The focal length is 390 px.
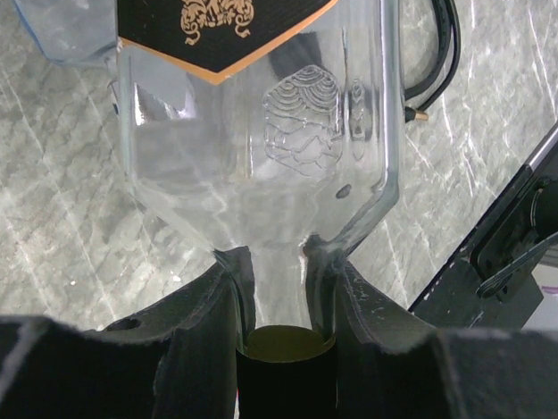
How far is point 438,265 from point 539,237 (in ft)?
0.384

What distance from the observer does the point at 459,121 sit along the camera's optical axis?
330 millimetres

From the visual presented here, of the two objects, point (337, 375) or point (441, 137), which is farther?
point (441, 137)

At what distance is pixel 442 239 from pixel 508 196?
0.091 metres

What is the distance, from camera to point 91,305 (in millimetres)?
238

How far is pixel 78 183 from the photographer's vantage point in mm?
230

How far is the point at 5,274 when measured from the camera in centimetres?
22.1

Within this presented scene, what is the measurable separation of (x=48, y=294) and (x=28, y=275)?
0.015m

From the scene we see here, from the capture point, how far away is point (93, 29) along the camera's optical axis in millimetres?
151

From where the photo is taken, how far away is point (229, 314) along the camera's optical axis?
0.104 metres

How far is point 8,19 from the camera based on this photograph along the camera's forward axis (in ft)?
0.699

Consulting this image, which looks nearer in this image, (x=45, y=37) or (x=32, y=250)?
(x=45, y=37)

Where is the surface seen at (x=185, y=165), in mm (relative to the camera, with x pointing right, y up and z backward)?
(-25, 12, -106)

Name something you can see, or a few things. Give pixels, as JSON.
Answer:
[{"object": "clear bottle", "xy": [259, 155]}]

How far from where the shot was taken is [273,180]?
0.104 m

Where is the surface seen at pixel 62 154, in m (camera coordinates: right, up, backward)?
(-0.122, 0.031, -0.226)

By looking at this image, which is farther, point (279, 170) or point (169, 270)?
point (169, 270)

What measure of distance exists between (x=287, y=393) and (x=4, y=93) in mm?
218
